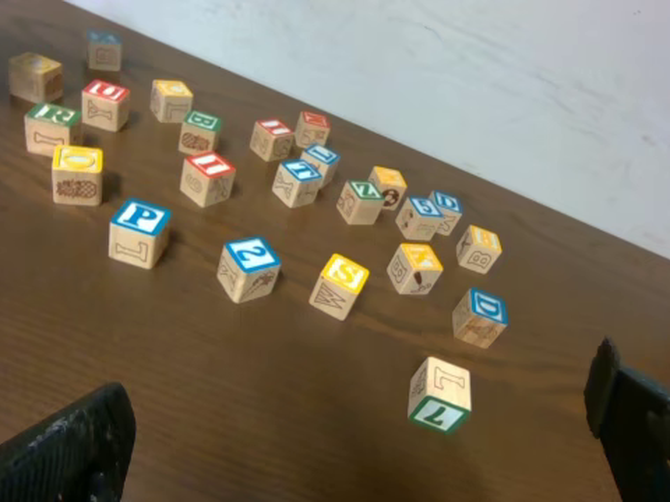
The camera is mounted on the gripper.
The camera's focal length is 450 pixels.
<question>Lateral alignment with the pale-sided cube located at (247, 262): which direction should the gripper move?</question>
<answer>left</answer>
<question>Going from the yellow-faced cube located at (344, 276) to the pale-sided cube located at (247, 262), what are the camera-frame left/right, up/down and forward/back distances?</question>
<answer>left 62 millimetres, up 11 millimetres and back 24 millimetres</answer>
